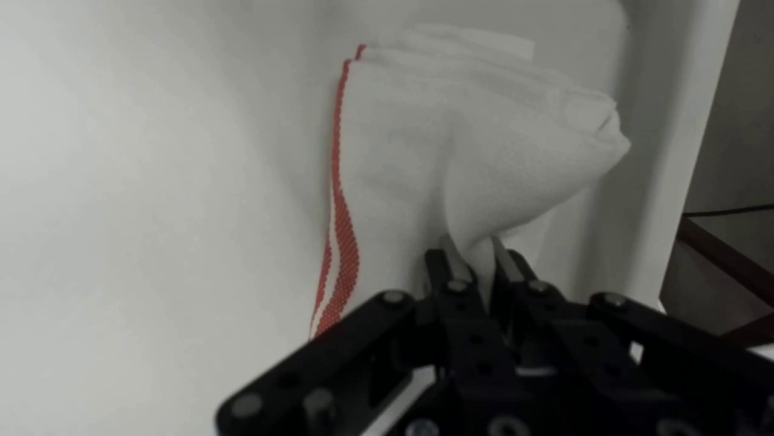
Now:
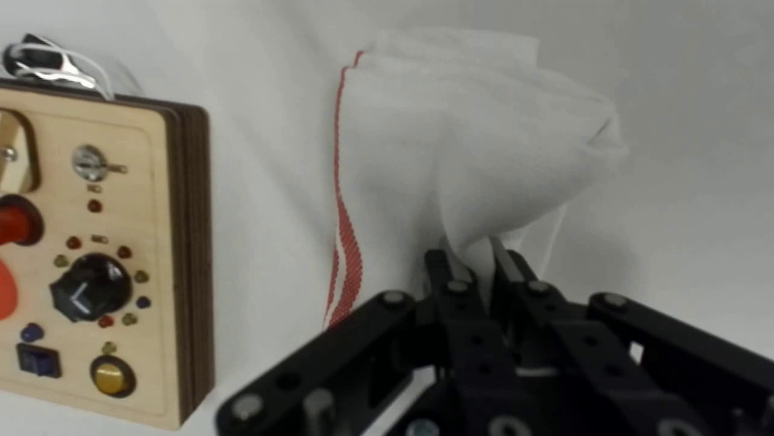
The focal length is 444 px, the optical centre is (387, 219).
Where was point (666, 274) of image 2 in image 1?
[236, 348]
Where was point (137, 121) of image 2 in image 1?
out of view
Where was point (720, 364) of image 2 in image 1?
on the gripper
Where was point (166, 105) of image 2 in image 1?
out of view
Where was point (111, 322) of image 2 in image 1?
out of view
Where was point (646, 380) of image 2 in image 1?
on the gripper
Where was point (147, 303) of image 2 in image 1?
out of view
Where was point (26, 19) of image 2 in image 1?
out of view
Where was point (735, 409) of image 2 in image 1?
on the gripper
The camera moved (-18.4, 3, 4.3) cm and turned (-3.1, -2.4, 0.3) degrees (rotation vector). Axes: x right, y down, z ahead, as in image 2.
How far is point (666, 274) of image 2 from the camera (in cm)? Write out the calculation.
Match in image 1: (236, 348)
Lens distortion: small
Without the rotation = (236, 348) rotated by (3.1, 2.4, -0.3) degrees = (259, 322)
Disparity in x = 259 - 666 = -407 px
Pixels from centre = 259 - 387 = -128 px
Depth = (focal length * move right - pixels from centre * move ahead) / disparity = (444 * (-18.4) - (-128) * 4.3) / (-407) = (-8169.6 - (-550.4)) / (-407) = -7619.2 / (-407) = 18.7 cm
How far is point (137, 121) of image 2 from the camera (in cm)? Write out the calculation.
Match in image 1: out of view, so can't triangulate
Depth ~ 17.0 cm
